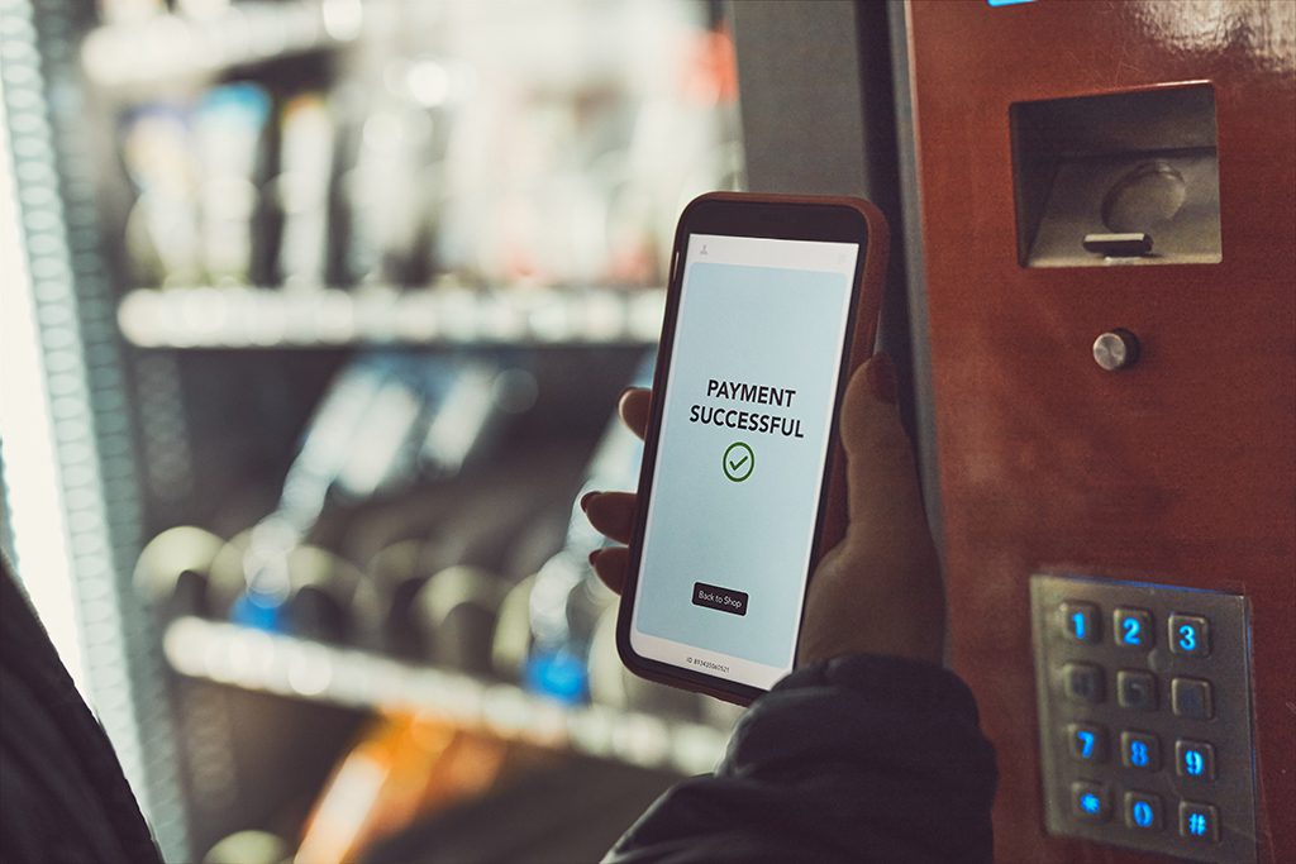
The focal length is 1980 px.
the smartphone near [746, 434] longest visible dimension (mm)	146
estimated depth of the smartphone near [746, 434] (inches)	22.6
